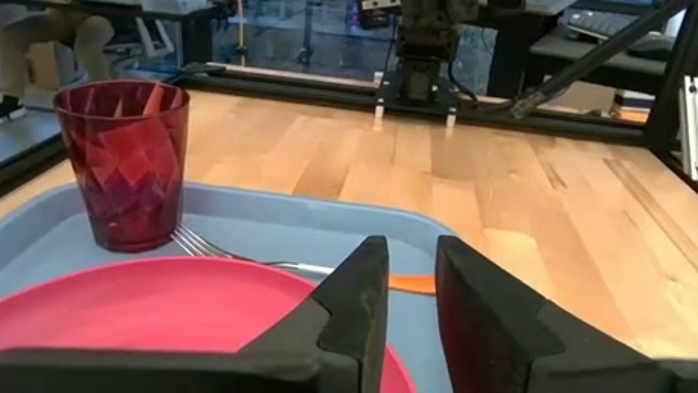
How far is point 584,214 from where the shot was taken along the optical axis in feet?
1.644

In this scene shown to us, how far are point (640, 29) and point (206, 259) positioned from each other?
639mm

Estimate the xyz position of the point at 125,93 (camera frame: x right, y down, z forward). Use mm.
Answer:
(-174, -81, 386)

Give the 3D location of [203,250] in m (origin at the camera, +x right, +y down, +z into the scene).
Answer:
(-0.111, 0.041, 0.383)

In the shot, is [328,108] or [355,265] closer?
[355,265]

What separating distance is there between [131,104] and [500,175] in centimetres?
39.5

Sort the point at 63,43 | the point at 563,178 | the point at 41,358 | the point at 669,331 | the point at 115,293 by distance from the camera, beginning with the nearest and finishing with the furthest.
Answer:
the point at 41,358 → the point at 115,293 → the point at 669,331 → the point at 563,178 → the point at 63,43

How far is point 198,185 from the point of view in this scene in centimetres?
43.8

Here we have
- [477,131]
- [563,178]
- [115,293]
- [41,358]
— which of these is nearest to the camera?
[41,358]

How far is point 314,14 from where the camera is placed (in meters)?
3.430

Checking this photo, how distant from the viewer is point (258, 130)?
2.052 feet

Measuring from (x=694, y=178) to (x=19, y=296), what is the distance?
70.7cm

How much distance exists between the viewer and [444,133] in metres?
0.682

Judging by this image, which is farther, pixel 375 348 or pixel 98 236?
pixel 98 236

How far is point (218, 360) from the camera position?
36 millimetres

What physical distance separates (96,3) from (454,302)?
2.153 metres

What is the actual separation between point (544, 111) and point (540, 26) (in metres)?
0.379

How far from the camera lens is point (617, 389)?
0.042m

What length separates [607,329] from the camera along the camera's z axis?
1.129 feet

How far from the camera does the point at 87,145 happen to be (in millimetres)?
328

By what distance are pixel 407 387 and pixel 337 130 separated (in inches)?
17.85

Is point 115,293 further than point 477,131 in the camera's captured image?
No

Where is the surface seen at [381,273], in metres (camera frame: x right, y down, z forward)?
(0.006, 0.013, 0.085)
